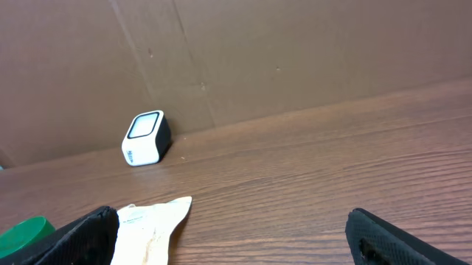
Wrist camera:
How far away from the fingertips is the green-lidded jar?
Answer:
33.8 centimeters
